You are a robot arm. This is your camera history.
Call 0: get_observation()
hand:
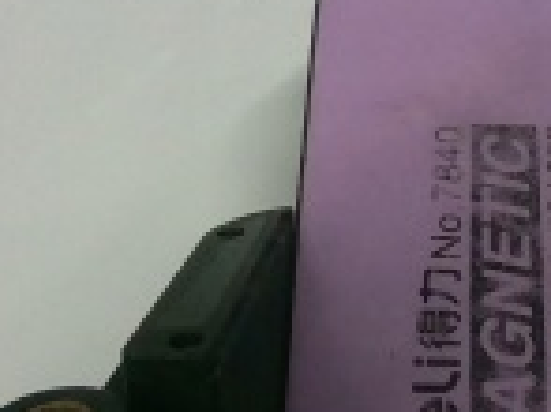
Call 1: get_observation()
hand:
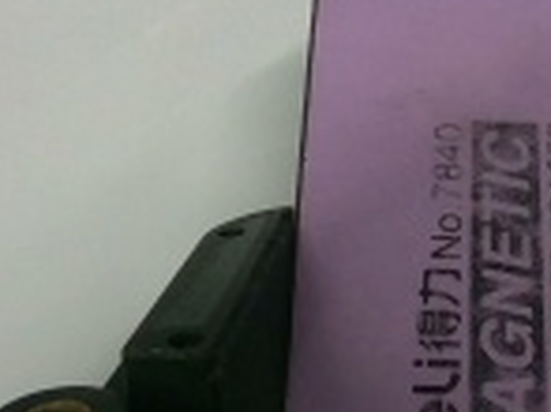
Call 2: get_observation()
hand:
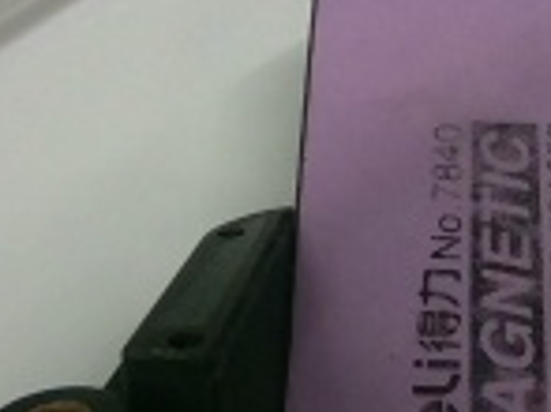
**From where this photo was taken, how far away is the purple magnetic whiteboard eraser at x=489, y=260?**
8.5 centimeters

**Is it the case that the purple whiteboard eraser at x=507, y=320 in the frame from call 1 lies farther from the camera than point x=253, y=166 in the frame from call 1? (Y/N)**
N

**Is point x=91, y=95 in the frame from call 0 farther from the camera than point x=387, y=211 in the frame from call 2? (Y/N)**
Y

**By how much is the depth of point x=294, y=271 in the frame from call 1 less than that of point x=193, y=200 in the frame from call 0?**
6.2 centimeters

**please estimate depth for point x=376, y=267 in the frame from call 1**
8.7 centimeters

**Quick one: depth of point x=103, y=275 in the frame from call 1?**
14.9 centimeters

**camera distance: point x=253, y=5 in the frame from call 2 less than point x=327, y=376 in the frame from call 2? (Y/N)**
N

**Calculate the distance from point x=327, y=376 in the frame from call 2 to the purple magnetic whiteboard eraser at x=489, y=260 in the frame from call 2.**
2.1 centimeters

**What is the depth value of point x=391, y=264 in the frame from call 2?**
8.7 centimeters

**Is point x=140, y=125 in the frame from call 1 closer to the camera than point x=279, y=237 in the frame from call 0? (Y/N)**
N

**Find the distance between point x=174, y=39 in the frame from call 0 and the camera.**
16.8 centimeters

